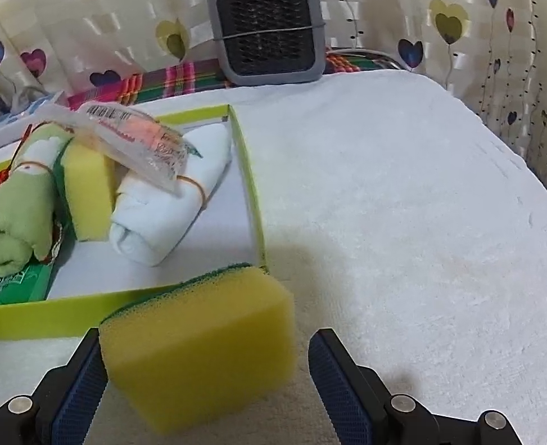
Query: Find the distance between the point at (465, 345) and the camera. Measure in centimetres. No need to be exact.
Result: Approximately 13 centimetres.
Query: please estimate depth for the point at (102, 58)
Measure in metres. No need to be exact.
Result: 0.42 metres, roughly.
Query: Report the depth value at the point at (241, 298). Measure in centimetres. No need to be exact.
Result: Roughly 10 centimetres.
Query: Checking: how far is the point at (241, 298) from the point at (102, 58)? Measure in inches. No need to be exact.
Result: Close to 19 inches.
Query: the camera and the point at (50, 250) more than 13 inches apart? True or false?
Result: False.
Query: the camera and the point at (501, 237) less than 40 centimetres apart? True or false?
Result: True.
